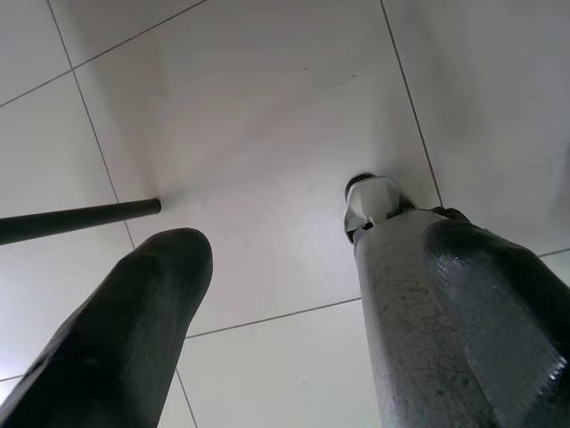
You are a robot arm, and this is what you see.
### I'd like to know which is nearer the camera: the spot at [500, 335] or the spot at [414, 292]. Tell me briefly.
The spot at [500, 335], it seems.

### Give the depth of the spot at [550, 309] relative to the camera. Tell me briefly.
Somewhere near 6.2 cm.

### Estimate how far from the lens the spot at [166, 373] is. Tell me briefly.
7.3 cm, roughly.

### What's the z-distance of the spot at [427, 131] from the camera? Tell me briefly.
Estimated at 54.3 cm.

